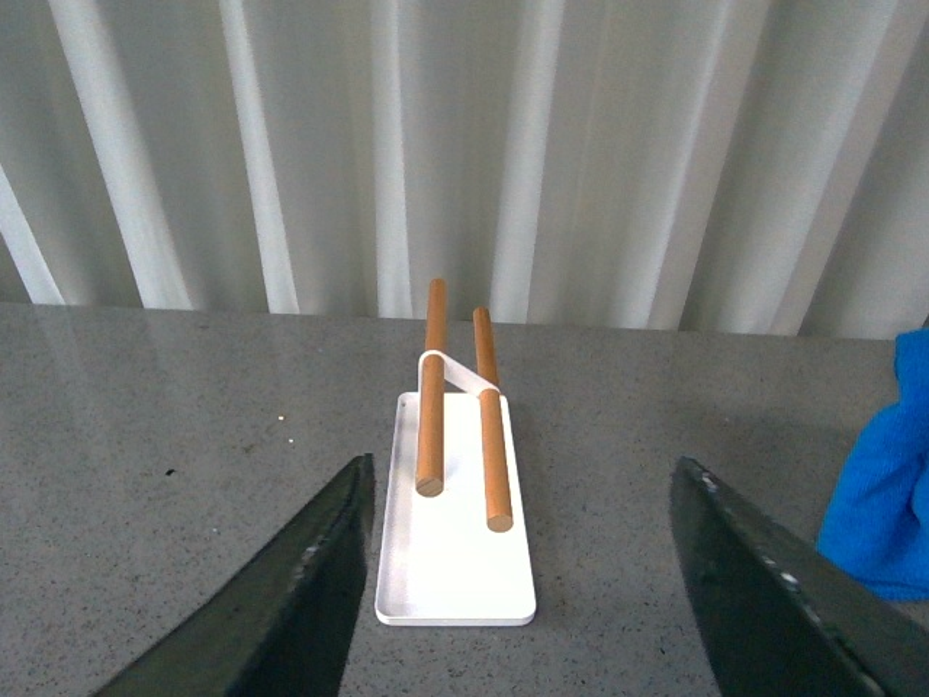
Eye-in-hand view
Give the lateral move that would center the gripper on the towel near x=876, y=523.
a: right: 10.3 inches b: left: 10.3 inches
a
From the fingertips, how far forward (along the gripper axis) is the towel?
a: 7.6 inches b: 16.4 inches
a
What is the vertical displacement of the towel from the gripper axis in the gripper's frame?
a: down: 8.4 inches b: up: 8.4 inches
a
